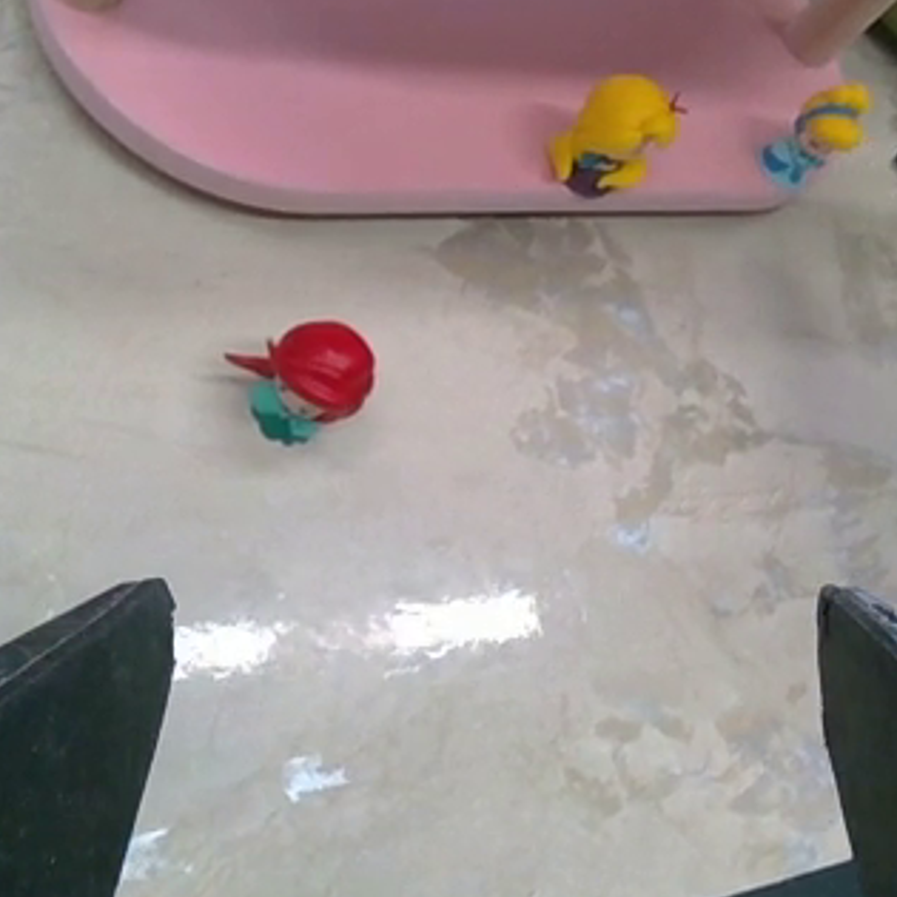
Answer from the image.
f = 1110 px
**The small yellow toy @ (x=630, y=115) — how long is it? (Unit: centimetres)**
5.6cm

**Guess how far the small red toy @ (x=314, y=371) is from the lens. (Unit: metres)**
0.357m

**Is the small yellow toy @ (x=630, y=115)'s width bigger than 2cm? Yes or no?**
Yes

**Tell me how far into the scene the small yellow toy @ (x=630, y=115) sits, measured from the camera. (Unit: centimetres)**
42.5cm

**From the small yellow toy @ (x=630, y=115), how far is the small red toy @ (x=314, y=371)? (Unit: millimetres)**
163mm

